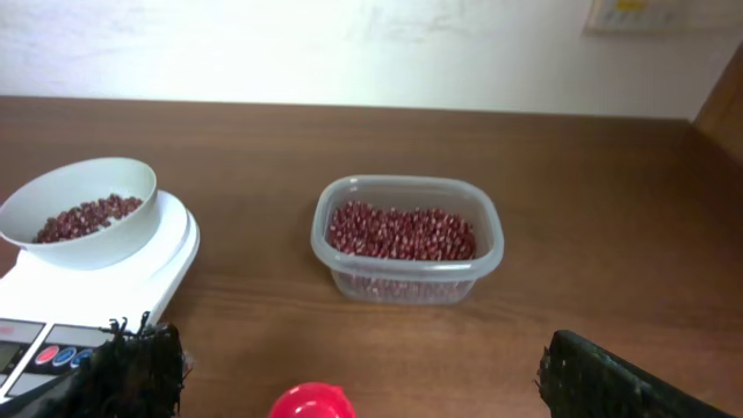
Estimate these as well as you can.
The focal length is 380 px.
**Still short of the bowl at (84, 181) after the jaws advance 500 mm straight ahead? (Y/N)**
N.

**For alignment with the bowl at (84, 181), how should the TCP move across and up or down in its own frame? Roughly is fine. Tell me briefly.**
It's 283 mm to the left and 58 mm down.

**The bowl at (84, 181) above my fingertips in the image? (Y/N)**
Y.

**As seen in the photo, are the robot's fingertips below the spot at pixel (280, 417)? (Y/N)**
N.

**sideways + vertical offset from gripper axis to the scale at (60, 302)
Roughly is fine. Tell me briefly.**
Move 261 mm to the left and 132 mm down.

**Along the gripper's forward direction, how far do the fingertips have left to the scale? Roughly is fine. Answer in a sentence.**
The forward distance from the fingertips along the approach axis to the scale is 180 mm.

